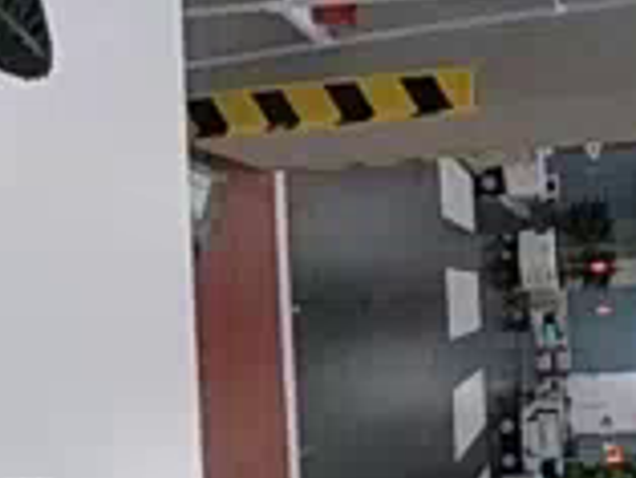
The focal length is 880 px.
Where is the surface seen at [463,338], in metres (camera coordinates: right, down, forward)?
(1.244, 0.845, 7.344)

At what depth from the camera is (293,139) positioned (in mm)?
2380

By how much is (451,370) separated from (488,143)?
14.150 ft

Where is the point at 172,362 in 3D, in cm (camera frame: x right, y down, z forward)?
(-7.9, 6.8, 48.8)

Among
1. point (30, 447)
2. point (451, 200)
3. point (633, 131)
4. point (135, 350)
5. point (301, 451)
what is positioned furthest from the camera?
point (451, 200)

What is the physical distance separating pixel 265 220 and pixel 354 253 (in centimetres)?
114.8

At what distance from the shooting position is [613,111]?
7.310 feet

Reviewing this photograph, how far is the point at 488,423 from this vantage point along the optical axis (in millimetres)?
8301

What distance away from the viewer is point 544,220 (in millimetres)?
9905

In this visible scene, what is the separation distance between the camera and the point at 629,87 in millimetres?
1965

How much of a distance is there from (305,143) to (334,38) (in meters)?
0.41

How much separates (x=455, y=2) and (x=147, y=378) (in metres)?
1.75

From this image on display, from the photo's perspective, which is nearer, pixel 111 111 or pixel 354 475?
pixel 111 111

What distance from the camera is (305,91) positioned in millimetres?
2170

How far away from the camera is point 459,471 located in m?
6.60

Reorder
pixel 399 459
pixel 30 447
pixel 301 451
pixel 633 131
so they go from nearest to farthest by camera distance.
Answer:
pixel 30 447 < pixel 633 131 < pixel 301 451 < pixel 399 459

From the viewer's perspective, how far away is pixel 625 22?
6.378 ft

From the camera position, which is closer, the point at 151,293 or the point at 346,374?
the point at 151,293

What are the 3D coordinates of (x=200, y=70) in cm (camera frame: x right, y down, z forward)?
(-28.7, -41.6, 223.8)

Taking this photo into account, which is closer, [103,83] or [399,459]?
[103,83]

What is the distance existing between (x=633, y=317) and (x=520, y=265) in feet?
4.63

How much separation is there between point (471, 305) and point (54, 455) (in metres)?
7.59

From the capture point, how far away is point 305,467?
3367 millimetres
